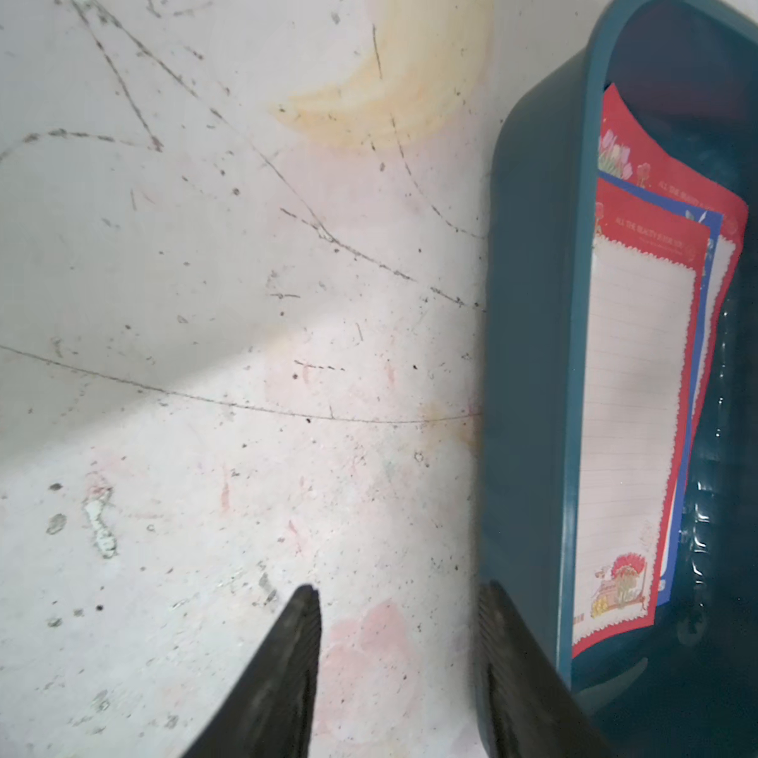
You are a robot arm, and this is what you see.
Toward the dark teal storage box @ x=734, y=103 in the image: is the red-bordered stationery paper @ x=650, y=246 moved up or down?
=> up
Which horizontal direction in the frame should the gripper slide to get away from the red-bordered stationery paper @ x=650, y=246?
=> left
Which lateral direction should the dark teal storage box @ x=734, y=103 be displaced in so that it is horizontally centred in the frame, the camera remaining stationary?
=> left
